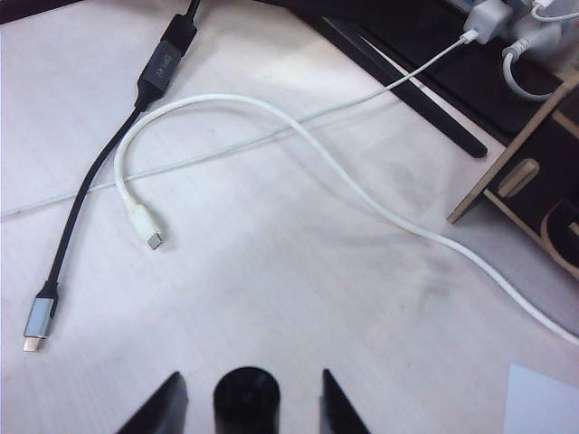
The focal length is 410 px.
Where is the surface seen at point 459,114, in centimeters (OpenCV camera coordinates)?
(13.4, -8.3, 33.8)

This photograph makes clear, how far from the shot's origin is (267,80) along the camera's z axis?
338 mm

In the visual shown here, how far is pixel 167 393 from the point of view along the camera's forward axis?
85 mm

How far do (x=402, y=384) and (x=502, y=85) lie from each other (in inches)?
10.62

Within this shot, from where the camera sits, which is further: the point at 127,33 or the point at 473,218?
the point at 127,33

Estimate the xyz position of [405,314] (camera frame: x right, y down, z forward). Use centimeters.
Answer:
(6.7, 5.9, 24.8)

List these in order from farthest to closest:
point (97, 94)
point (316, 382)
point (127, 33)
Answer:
1. point (127, 33)
2. point (97, 94)
3. point (316, 382)

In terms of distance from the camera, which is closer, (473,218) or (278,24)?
(473,218)

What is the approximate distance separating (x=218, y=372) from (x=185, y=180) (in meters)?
0.128

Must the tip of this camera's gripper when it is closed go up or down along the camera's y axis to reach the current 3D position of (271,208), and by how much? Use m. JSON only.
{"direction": "up", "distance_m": 0.042}

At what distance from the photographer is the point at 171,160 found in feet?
0.944

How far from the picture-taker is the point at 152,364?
219mm

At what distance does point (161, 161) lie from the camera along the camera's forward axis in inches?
11.28

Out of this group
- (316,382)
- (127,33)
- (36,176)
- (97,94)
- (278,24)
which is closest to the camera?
(316,382)

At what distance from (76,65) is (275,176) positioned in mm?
185

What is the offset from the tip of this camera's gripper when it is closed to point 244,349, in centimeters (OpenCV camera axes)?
(-1.9, 3.7, 13.2)

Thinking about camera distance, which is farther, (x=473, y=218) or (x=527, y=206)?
(x=473, y=218)

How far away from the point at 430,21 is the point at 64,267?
0.367 metres

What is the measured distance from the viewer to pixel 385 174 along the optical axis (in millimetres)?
300

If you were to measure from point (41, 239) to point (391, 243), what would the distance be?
0.218 m

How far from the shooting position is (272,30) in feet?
1.220

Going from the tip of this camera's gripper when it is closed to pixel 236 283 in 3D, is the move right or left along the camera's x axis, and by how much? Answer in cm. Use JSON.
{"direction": "left", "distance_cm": 2.6}

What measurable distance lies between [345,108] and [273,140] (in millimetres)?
68

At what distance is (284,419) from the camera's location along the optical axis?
0.697 feet

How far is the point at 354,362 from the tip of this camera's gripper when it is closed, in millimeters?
148

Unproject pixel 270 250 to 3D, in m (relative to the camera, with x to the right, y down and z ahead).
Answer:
(-0.015, 0.022, 0.260)

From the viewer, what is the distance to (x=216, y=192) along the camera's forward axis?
0.278 metres
